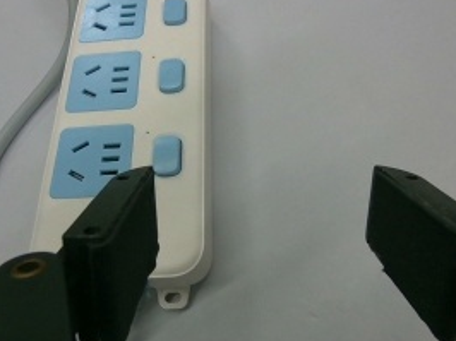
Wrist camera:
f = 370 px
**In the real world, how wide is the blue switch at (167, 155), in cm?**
About 1.2 cm.

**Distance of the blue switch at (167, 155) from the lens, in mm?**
About 158 mm.

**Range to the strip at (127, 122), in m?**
About 0.167 m.

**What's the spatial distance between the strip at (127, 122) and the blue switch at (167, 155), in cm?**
About 2.6 cm.

